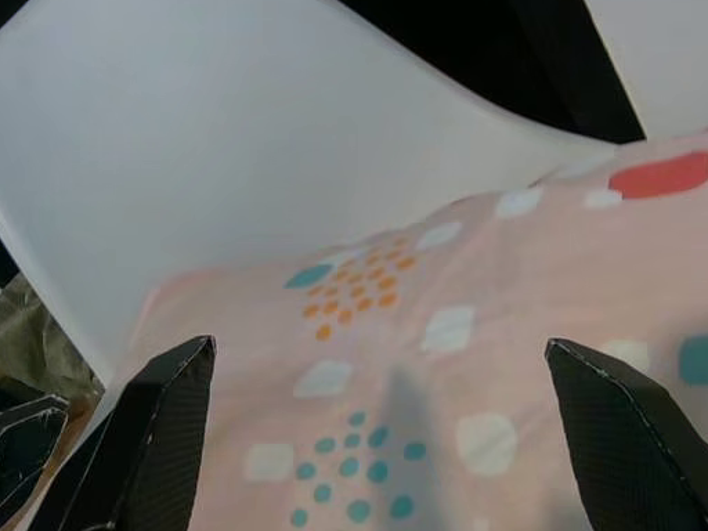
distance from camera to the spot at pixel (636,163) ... 0.194 m
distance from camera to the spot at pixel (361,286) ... 0.228 m
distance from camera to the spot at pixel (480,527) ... 0.137 m
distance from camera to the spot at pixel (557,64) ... 0.416 m
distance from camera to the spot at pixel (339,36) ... 0.467 m
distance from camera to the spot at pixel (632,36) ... 0.385 m
